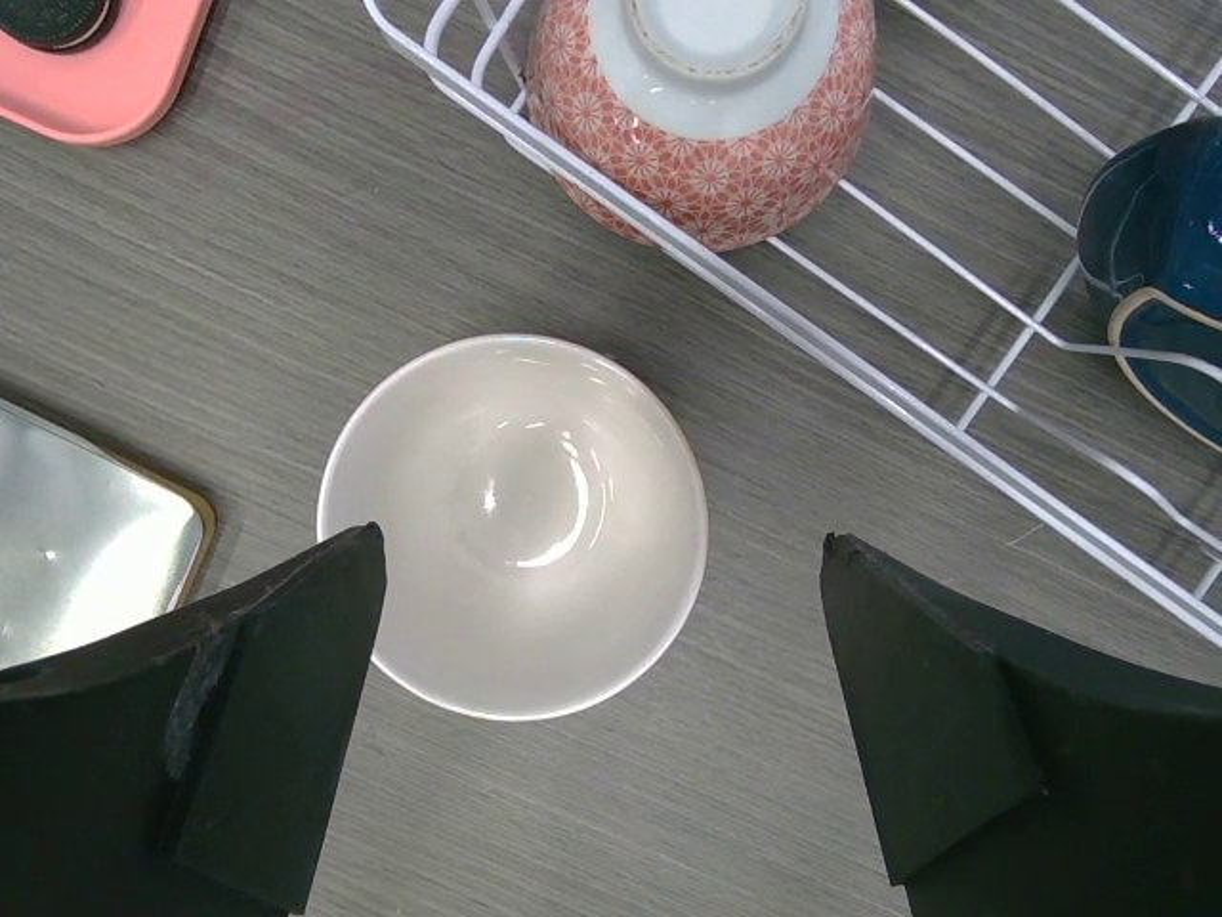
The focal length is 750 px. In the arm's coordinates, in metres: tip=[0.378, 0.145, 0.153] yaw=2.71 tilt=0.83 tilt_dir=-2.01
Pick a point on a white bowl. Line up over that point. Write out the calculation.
White bowl: pixel (527, 478)
Spot straight below the gripper: (601, 491)
Error right in the image ≈ -0.027 m
Error up in the image ≈ 0.004 m
Image right, in the arm's axes = (cos(yaw), sin(yaw)) = (cos(2.71), sin(2.71)) = (-0.908, 0.418)
Image up, in the arm's axes = (-sin(yaw), cos(yaw)) = (-0.418, -0.908)
Move = error right × image right + error up × image up = -0.027 × (-0.908, 0.418) + 0.004 × (-0.418, -0.908) = (0.023, -0.015) m
Goal = tip + move = (0.378, 0.145) + (0.023, -0.015) = (0.401, 0.130) m
Distance to move = √(0.023² + (-0.015)²) = 0.027 m
Lined up before moving (within 0.02 m)? 0.027 ≥ 0.02, so no
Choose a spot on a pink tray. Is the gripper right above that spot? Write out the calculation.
Pink tray: pixel (96, 96)
Spot straight below the gripper: (601, 491)
Error right in the image ≈ -0.183 m
Error up in the image ≈ 0.141 m
Image right, in the arm's axes = (cos(yaw), sin(yaw)) = (cos(2.71), sin(2.71)) = (-0.908, 0.418)
Image up, in the arm's axes = (-sin(yaw), cos(yaw)) = (-0.418, -0.908)
Move = error right × image right + error up × image up = -0.183 × (-0.908, 0.418) + 0.141 × (-0.418, -0.908) = (0.107, -0.205) m
Goal = tip + move = (0.378, 0.145) + (0.107, -0.205) = (0.485, -0.060) m
Distance to move = √(0.107² + (-0.205)²) = 0.231 m
Lined up (within 0.02 m)? 0.231 ≥ 0.02, so no
